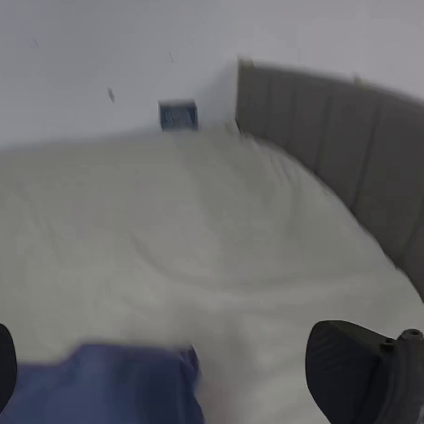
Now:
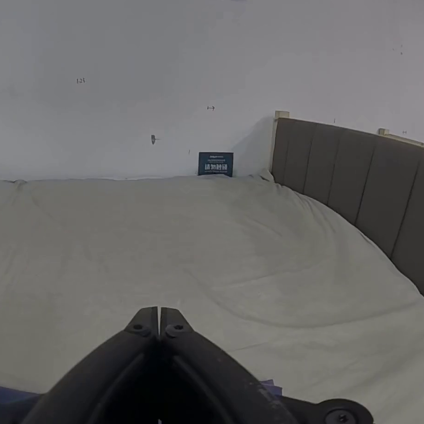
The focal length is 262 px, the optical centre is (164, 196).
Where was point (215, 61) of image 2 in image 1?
[170, 10]
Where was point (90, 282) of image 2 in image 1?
[36, 249]
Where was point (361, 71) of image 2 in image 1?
[333, 15]
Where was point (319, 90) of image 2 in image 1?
[286, 34]
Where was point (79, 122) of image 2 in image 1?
[35, 88]
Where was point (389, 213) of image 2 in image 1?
[350, 163]
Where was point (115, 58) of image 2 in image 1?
[65, 18]
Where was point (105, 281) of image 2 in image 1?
[50, 247]
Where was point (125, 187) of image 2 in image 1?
[84, 148]
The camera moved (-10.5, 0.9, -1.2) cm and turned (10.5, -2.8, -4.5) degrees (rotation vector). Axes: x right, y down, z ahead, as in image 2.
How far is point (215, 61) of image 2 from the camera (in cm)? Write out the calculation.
Same point in image 1: (170, 10)
Lens distortion: too large to triangulate
Depth ≈ 112.1 cm
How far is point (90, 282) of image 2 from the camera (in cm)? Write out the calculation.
Same point in image 1: (36, 249)
Lens distortion: too large to triangulate
Depth ≈ 49.4 cm
